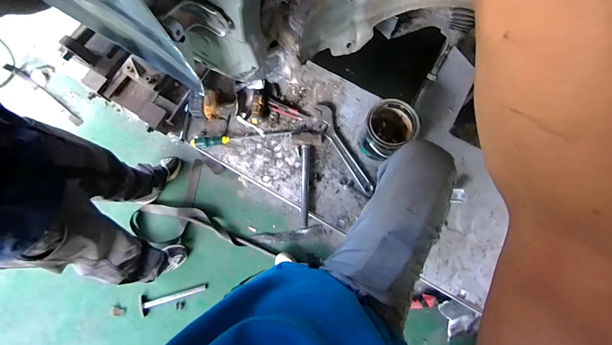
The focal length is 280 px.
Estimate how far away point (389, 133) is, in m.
0.86
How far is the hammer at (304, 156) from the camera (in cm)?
94.5
